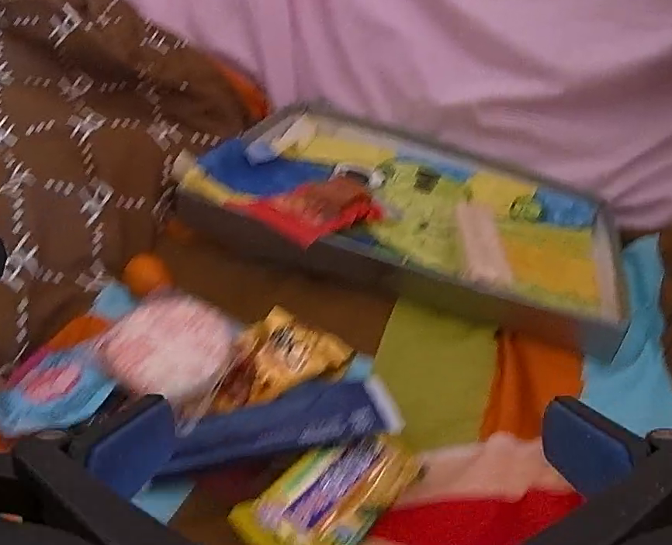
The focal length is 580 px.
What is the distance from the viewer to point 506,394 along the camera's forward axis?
347mm

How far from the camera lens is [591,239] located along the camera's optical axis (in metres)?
0.528

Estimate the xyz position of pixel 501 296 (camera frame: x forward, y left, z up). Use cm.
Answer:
(37.5, -11.1, -1.6)

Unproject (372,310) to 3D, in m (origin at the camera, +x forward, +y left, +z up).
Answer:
(0.398, -0.025, -0.026)

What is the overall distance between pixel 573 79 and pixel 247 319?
407mm

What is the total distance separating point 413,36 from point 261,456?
46.3 cm

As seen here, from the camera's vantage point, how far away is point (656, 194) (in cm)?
53.7

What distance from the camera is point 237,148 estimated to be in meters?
0.500

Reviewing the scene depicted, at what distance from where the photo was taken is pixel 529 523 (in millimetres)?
277

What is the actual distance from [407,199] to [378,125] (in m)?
0.116

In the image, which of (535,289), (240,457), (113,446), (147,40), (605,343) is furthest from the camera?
(147,40)

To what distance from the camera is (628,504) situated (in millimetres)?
65

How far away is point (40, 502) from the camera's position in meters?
0.074

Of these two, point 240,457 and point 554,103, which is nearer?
point 240,457

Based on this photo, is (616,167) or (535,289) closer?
(535,289)

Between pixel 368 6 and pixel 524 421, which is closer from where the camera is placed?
pixel 524 421

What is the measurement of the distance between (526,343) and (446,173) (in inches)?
10.11

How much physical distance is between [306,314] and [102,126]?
230mm

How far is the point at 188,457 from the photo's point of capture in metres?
0.278

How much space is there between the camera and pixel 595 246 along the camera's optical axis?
514 millimetres

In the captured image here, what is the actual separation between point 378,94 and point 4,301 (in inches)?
16.88

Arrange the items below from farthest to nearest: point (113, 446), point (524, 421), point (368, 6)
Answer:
point (368, 6)
point (524, 421)
point (113, 446)

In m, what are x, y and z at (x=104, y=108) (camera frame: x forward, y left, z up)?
(0.463, 0.205, 0.143)
